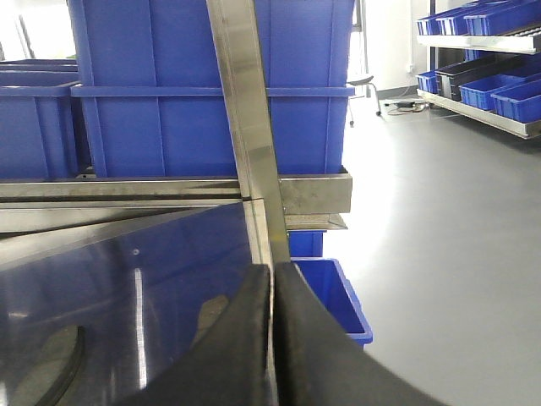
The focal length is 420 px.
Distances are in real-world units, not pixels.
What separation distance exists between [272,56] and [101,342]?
0.519m

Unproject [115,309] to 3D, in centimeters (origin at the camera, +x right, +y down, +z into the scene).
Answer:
(-16.0, 12.2, 43.2)

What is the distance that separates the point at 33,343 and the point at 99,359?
75 mm

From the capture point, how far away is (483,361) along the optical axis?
1.514 metres

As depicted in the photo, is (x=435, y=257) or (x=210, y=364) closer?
(x=210, y=364)

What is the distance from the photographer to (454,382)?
1432 millimetres

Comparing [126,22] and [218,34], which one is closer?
[218,34]

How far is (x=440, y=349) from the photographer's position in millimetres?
1628

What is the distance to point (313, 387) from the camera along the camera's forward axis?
0.063 metres

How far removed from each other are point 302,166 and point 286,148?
1.85 inches

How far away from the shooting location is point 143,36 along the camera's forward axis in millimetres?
668

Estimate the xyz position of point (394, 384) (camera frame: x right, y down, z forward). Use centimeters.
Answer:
(1.9, 2.9, 6.3)

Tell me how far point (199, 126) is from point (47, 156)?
0.867ft

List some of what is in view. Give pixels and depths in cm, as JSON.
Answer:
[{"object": "blue bin", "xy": [330, 296], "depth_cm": 142.5}]

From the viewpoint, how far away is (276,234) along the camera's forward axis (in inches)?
27.62

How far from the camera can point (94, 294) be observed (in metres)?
0.463

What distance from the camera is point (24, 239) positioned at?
63.8 cm

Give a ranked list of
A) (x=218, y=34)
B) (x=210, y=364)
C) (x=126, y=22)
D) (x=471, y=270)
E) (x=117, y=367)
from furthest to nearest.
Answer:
(x=471, y=270) > (x=126, y=22) > (x=218, y=34) > (x=117, y=367) > (x=210, y=364)
